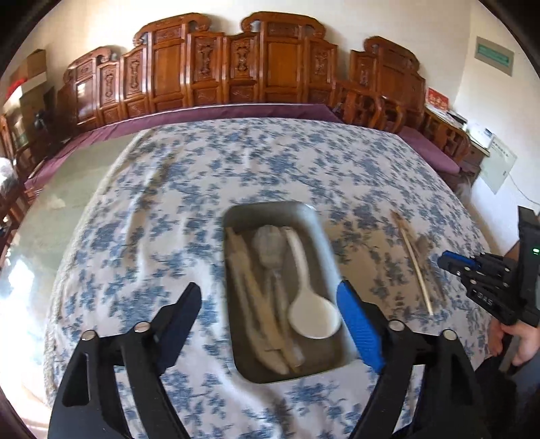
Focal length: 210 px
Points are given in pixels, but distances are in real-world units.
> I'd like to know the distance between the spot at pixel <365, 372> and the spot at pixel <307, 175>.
About 358 millimeters.
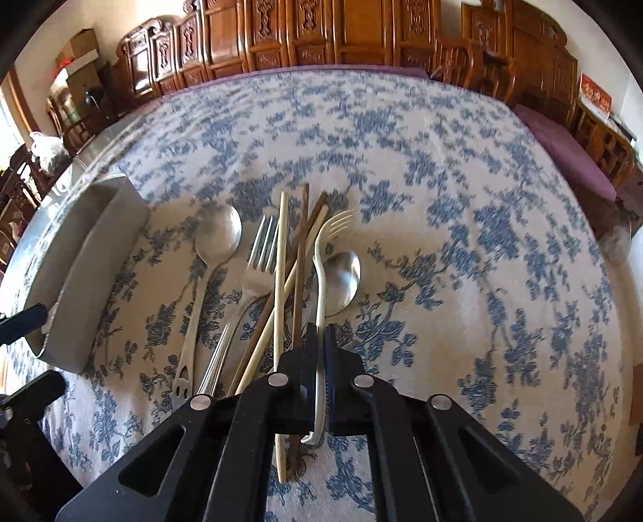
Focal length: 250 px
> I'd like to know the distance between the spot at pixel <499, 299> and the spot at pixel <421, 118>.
About 278 millimeters.
